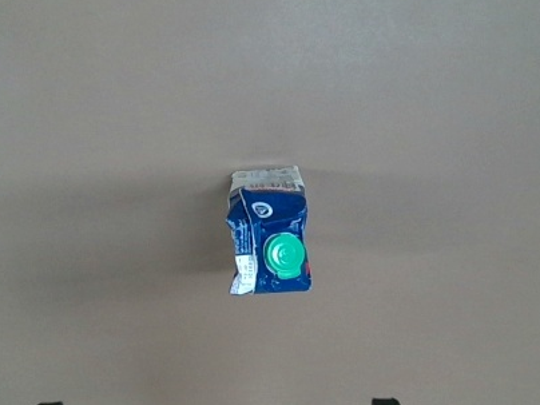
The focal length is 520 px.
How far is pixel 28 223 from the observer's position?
604 mm

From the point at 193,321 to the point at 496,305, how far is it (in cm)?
37.2

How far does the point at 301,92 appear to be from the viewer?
22.75 inches

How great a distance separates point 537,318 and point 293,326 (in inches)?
11.85

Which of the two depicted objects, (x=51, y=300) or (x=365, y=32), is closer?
(x=365, y=32)

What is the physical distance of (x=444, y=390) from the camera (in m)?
0.657

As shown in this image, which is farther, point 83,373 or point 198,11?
point 83,373

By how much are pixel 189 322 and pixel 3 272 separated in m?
0.235

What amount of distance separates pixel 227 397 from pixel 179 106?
370mm

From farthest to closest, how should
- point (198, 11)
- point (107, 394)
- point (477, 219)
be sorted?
point (107, 394) > point (477, 219) > point (198, 11)

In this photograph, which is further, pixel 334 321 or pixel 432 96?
pixel 334 321

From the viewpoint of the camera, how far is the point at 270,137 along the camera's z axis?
23.12 inches

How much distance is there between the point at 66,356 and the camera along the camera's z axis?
2.103 ft

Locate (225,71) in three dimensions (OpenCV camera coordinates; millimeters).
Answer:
(-50, -144, 572)

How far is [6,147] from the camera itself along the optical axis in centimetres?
58.5

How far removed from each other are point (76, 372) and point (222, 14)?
471 mm

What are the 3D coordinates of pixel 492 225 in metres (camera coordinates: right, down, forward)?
(0.260, 0.027, 0.612)

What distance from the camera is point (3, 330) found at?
632mm

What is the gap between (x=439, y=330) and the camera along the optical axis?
0.640 meters

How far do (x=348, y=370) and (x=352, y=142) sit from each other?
28.7cm

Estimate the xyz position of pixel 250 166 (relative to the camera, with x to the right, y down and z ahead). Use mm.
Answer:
(-23, -41, 594)

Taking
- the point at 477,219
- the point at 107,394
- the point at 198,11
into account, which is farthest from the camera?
the point at 107,394

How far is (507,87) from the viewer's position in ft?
1.902
